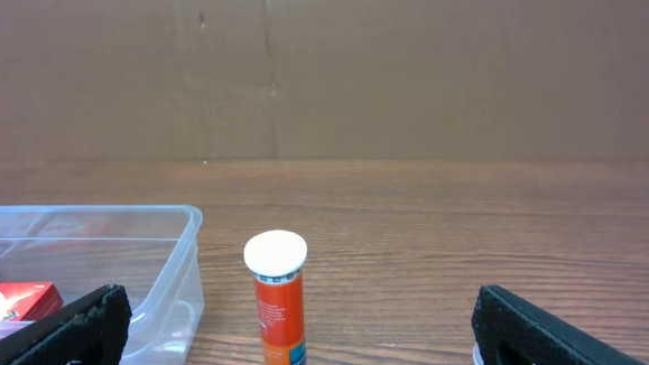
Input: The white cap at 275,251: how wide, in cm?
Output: 3.3 cm
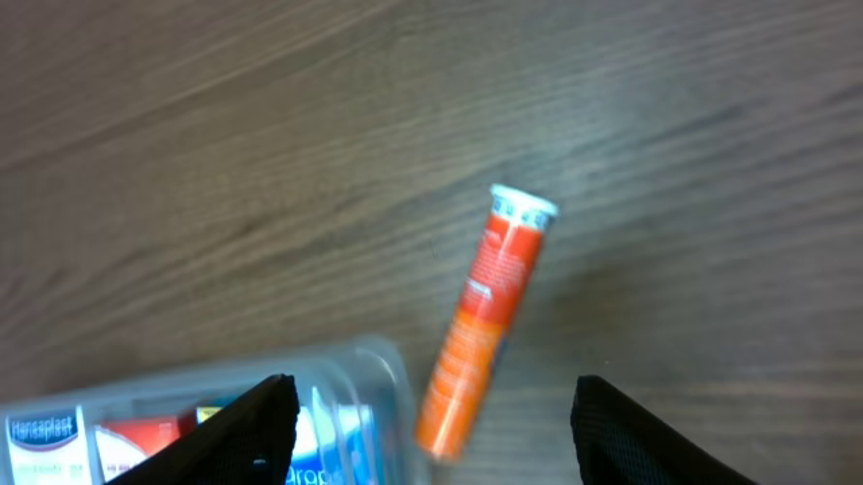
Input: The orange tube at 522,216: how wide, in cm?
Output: 2.6 cm
